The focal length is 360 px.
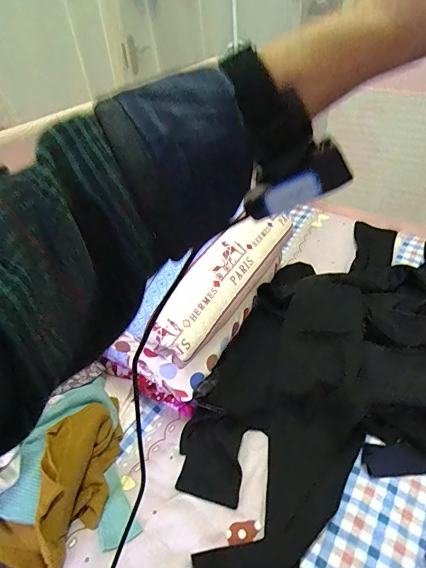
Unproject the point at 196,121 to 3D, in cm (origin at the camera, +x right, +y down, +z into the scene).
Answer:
(-0.8, -8.2, 18.4)

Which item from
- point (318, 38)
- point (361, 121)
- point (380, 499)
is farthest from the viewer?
point (361, 121)

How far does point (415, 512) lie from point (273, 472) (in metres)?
0.30

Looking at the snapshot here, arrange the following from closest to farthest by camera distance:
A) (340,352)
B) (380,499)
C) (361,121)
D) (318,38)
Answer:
1. (318,38)
2. (380,499)
3. (340,352)
4. (361,121)

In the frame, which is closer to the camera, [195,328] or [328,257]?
[195,328]

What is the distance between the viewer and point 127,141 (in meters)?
0.18

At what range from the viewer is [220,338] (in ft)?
3.04

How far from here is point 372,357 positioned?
35.92 inches

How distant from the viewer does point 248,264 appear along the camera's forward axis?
972 mm

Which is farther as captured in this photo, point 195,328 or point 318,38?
point 195,328

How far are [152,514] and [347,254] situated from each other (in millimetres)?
1077

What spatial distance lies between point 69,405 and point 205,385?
12.62 inches

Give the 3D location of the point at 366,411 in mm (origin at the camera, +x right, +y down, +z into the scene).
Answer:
(360, 299, 857)

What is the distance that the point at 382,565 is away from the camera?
69.5 cm

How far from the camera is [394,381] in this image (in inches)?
34.59

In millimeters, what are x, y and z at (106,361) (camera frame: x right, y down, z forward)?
(-295, 215, 1006)

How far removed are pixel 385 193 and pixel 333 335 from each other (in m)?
0.82

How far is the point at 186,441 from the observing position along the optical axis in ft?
2.92

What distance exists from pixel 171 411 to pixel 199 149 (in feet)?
2.88

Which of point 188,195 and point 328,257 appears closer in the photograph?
point 188,195

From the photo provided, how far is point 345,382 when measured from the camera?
0.89 metres

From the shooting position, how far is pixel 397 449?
0.86m

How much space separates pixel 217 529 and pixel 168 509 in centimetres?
11.1
